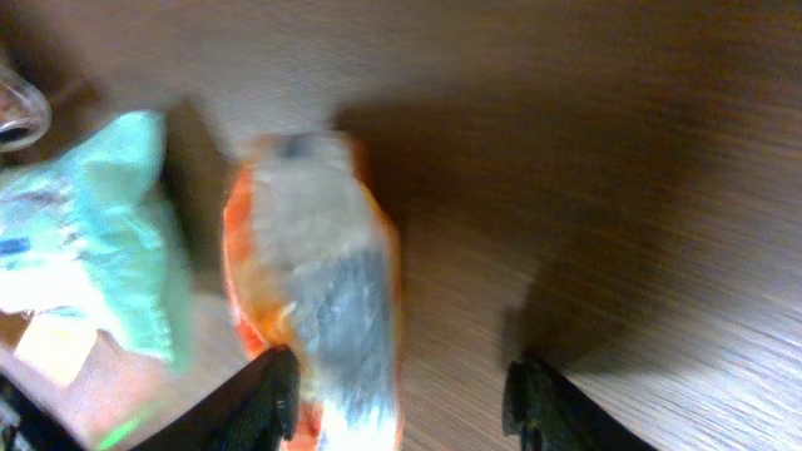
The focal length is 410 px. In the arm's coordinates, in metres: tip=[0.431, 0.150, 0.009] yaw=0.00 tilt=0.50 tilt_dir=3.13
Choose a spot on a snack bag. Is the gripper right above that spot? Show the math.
Snack bag: at (310, 249)
Going straight down, the gripper lands at: (427, 333)
Gap right in the image ≈ -0.021 m
Gap up in the image ≈ 0.028 m
Image right, in the arm's axes = (cos(yaw), sin(yaw)) = (cos(0.00), sin(0.00)) = (1.000, 0.000)
Image up, in the arm's axes = (-sin(yaw), cos(yaw)) = (0.000, 1.000)
Move = gap right × image right + gap up × image up = -0.021 × (1.000, 0.000) + 0.028 × (0.000, 1.000) = (-0.021, 0.028) m
New position = tip + move = (0.431, 0.150) + (-0.021, 0.028) = (0.410, 0.178) m
Distance to move = √((-0.021)² + 0.028²) = 0.035 m
Lined up (within 0.02 m)? 0.035 ≥ 0.02, so no
